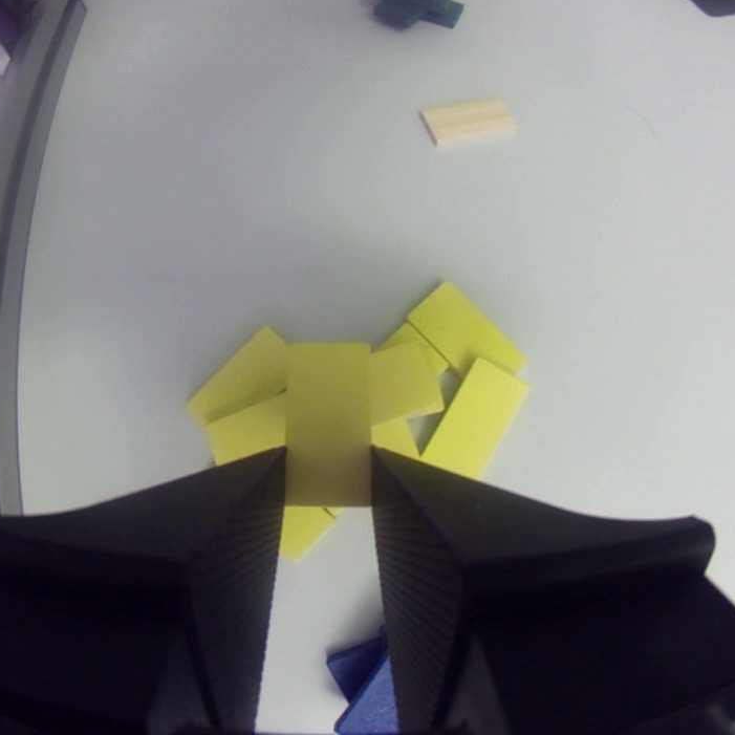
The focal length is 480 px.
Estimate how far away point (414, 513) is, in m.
0.08
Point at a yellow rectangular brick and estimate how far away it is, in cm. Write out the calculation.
Position in the image: (247, 382)
Endpoints: (204, 426), (285, 345)
Size in pixels = √((285 − 204)² + (426 − 345)²) = 115 px
Physical size ≈ 4.1 cm
Distance from the camera = focal length × physical size ÷ size in pixels = 480 × 4.1 ÷ 115 = 17.1 cm
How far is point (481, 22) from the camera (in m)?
0.22
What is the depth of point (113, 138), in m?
0.21
